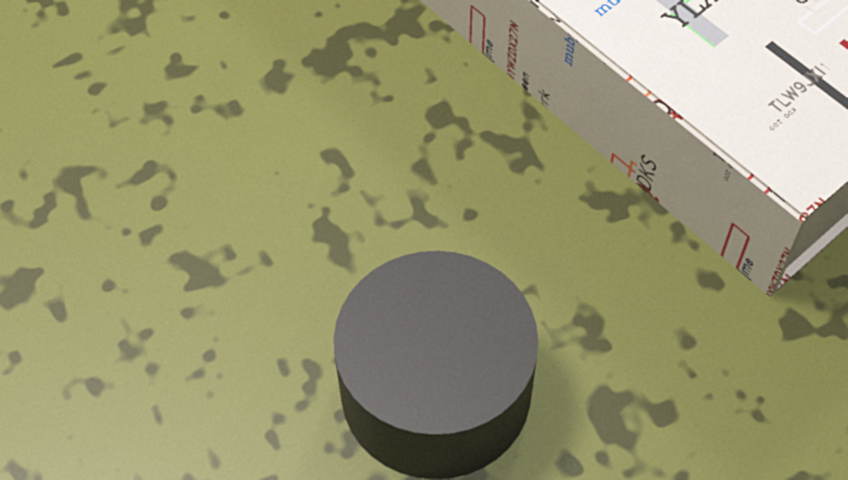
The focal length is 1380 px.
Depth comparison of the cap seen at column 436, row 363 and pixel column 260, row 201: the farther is pixel column 260, row 201.
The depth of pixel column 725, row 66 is 281 millimetres.
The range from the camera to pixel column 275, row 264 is 294 millimetres.
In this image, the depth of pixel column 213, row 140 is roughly 311 millimetres.
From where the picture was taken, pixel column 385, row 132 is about 311 millimetres away.
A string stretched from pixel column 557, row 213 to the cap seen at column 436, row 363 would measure 59 millimetres.
